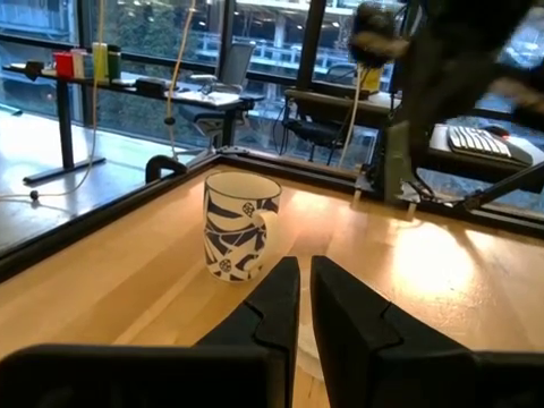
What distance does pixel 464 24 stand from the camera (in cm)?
29.2

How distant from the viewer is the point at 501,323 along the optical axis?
42.3 centimetres

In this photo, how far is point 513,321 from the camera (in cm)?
43.2

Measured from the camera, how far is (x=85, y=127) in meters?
3.293

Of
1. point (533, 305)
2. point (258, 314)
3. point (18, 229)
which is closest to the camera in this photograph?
point (258, 314)

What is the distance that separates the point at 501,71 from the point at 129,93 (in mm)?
1982

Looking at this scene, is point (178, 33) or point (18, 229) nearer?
point (18, 229)

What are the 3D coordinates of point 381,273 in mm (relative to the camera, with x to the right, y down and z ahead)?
(144, 92, 487)

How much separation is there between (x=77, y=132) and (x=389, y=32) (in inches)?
136.82

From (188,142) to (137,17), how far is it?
114.2 centimetres

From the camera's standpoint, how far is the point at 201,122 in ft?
7.336

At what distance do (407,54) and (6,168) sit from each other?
288.6 centimetres

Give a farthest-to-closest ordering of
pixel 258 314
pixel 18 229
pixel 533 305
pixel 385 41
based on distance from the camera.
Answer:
1. pixel 18 229
2. pixel 533 305
3. pixel 385 41
4. pixel 258 314

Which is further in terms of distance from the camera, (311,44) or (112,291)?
(311,44)

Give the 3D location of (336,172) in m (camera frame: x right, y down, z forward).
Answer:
(0.142, -0.069, 0.825)

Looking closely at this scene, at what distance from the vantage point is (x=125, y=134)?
11.026 feet

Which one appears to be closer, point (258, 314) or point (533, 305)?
point (258, 314)

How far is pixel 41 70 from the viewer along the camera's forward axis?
6.800 ft

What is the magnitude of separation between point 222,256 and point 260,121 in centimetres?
282.6

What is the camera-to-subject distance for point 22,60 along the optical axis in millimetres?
3391

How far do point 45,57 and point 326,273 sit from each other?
4105 mm

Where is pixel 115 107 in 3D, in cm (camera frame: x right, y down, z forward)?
(-142.9, -88.0, 328.7)

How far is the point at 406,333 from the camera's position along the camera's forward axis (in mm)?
62
